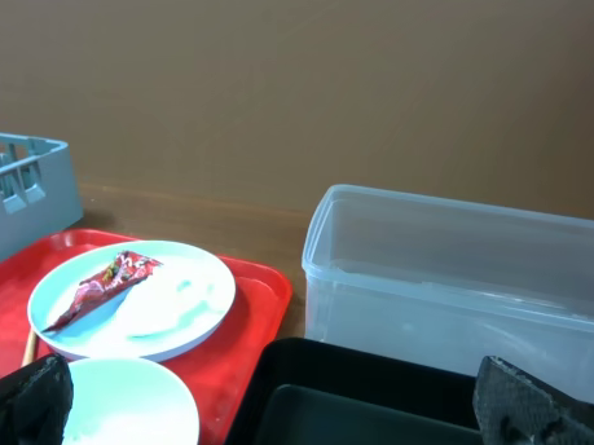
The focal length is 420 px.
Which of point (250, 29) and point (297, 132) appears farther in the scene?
point (297, 132)

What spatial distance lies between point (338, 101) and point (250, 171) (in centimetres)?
16.3

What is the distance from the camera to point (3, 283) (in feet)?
1.326

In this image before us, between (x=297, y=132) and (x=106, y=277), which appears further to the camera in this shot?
(x=297, y=132)

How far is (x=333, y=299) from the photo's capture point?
303 mm

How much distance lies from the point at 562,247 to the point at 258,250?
32.1 cm

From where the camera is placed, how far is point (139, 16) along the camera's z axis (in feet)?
1.828

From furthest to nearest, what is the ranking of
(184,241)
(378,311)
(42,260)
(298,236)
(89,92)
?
(89,92) → (298,236) → (184,241) → (42,260) → (378,311)

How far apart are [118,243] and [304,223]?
0.821ft

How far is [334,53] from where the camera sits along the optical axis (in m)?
0.543

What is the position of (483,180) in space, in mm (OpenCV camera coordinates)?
(252, -57, 583)

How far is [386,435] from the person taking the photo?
0.295 m

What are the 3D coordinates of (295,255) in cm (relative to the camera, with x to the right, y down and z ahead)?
(-0.2, 4.0, 51.3)

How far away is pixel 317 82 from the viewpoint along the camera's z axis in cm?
56.0

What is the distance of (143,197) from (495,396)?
0.614m

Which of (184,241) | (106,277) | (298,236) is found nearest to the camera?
(106,277)

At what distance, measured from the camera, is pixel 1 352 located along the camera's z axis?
0.325m

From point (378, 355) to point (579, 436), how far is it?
0.262m

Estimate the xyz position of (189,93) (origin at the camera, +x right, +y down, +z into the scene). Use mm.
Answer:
(-154, -184, 591)

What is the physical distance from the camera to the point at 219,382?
0.323 metres

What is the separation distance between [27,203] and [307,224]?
1.145 feet

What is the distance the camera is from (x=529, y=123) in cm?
54.5

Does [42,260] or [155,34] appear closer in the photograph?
[42,260]
